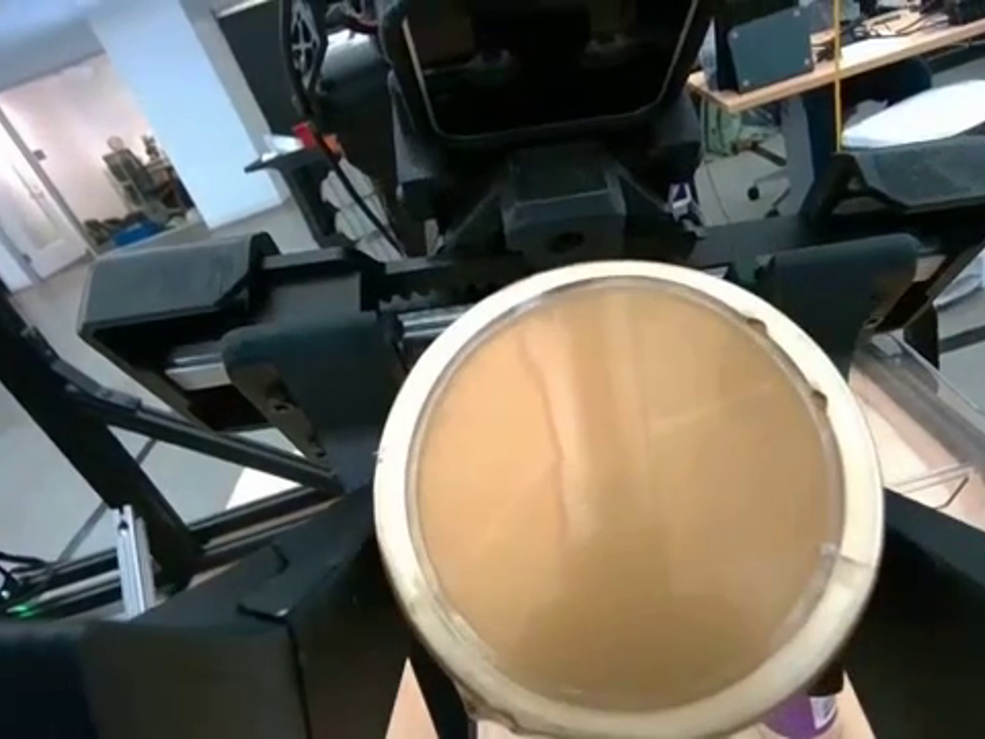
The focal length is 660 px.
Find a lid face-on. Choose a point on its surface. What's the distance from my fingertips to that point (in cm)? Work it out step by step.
Where the fingertips would meet: at (609, 486), depth ~ 10.9 cm
Lid face-on: at (624, 493), depth ~ 8.3 cm
Ahead = object depth - fingertip depth = 8.3 - 10.9 = -2.6 cm
Right of the fingertips ~ -0.1 cm
Down from the fingertips ~ -0.4 cm
Distance = sqrt(ahead**2 + right**2 + down**2) = sqrt((-2.6)**2 + (-0.1)**2 + (-0.4)**2) = 2.6 cm
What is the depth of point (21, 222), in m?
4.623
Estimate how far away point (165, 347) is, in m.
0.122
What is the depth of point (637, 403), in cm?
8.5
